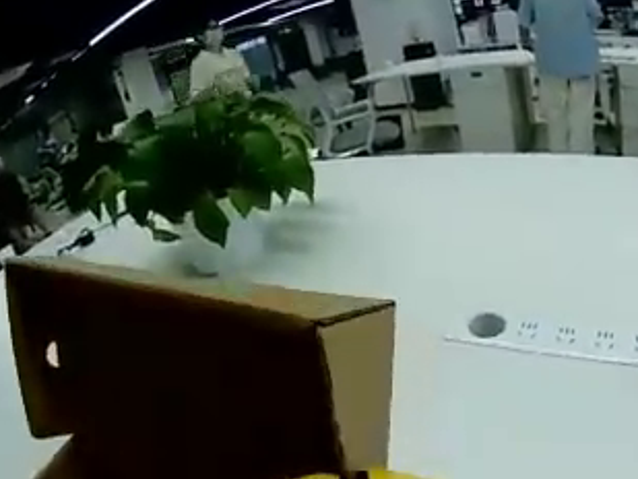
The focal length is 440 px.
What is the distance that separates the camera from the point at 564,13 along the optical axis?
6.221ft

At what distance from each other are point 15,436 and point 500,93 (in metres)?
3.08

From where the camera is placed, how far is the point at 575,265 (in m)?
0.47

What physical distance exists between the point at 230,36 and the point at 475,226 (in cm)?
632.0

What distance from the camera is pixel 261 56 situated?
234.36 inches

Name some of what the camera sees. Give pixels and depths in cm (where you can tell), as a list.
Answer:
- white power strip (583, 341): 36.1 cm
- cardboard lid (207, 393)

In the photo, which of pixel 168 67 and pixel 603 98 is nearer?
pixel 603 98

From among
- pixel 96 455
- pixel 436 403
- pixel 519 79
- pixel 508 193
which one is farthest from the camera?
pixel 519 79

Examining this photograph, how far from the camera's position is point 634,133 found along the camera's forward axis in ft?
7.20

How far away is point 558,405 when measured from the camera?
1.014ft

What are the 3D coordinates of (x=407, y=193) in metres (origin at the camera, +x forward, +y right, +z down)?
(0.811, 0.167, -0.090)

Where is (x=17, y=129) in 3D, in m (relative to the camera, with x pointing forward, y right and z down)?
(4.909, -4.233, -1.644)

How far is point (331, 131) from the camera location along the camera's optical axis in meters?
3.03

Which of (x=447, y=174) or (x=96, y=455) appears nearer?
(x=96, y=455)

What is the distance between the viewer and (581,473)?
24.5 centimetres

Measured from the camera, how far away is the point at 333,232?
738 millimetres

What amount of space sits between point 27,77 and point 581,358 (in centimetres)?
682.9

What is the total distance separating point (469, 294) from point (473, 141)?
280.2 centimetres
